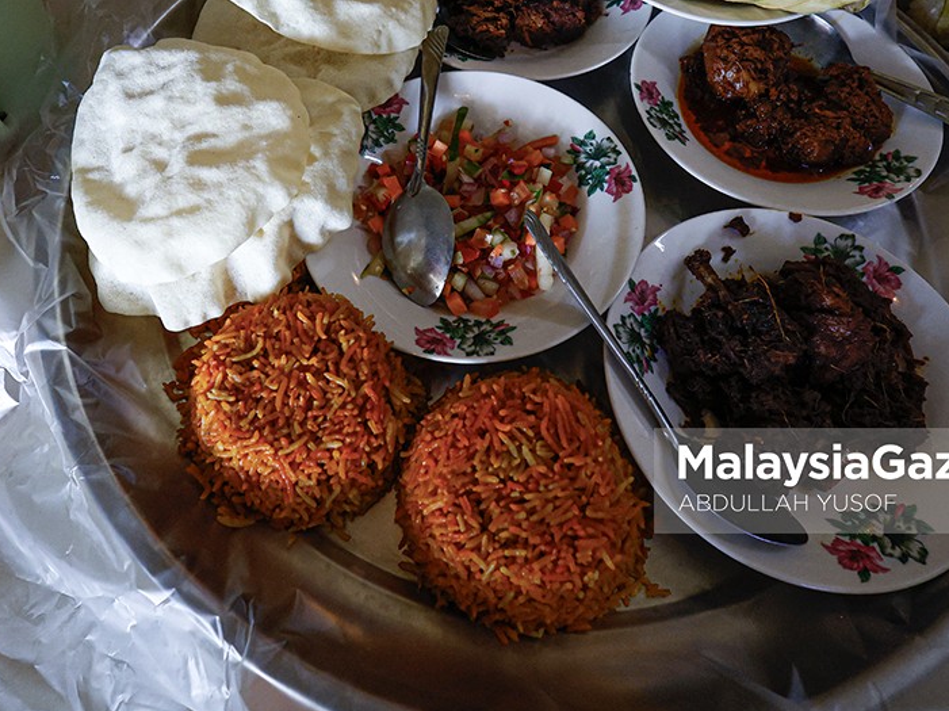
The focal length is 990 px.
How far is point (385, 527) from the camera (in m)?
0.484
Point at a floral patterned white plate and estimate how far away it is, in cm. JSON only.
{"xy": [946, 406], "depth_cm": 49.1}
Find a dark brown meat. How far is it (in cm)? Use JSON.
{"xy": [792, 351], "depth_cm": 48.3}
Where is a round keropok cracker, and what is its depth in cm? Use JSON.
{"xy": [270, 237], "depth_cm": 50.2}
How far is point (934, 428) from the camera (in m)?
0.487
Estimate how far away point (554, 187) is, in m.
0.572
